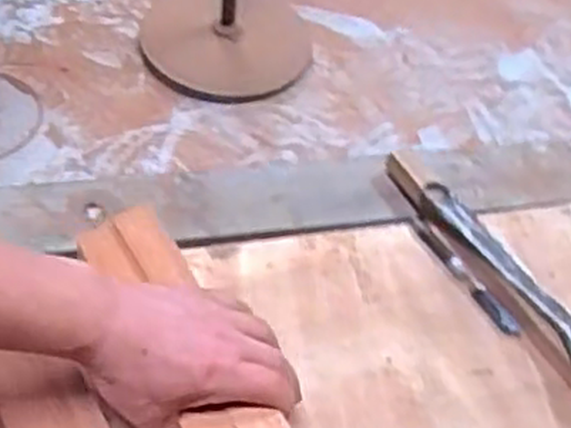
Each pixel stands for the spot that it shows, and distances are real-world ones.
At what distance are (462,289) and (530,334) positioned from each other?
66 millimetres

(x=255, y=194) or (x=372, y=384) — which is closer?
(x=372, y=384)

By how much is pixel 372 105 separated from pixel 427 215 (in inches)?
47.57

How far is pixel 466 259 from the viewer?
0.734 metres

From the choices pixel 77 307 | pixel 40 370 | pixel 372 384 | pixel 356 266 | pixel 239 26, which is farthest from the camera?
pixel 239 26

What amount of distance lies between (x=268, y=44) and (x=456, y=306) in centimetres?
133.9

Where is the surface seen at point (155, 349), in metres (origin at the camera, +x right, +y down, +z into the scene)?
(-0.078, 0.081, 0.484)

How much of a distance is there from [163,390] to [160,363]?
17 millimetres

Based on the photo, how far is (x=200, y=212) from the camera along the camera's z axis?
746 mm

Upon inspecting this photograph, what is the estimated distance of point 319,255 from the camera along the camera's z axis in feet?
2.366

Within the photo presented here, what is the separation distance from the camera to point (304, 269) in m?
0.709

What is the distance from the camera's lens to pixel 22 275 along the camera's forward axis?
1.399 ft

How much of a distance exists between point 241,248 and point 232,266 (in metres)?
0.021

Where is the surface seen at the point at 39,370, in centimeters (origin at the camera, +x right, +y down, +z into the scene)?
(-16.8, 10.6, 54.2)

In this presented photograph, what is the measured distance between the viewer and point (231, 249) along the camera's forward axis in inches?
28.04

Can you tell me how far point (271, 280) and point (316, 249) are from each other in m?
0.055

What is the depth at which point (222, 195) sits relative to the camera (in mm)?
761

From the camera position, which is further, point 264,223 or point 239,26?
point 239,26

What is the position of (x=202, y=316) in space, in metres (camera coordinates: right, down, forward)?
(-0.053, 0.065, 0.517)

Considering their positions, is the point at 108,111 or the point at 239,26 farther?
the point at 239,26

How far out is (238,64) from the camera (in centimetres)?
189.7

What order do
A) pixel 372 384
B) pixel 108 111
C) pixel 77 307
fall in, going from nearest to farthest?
pixel 77 307 → pixel 372 384 → pixel 108 111

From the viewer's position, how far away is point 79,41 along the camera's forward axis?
1869mm
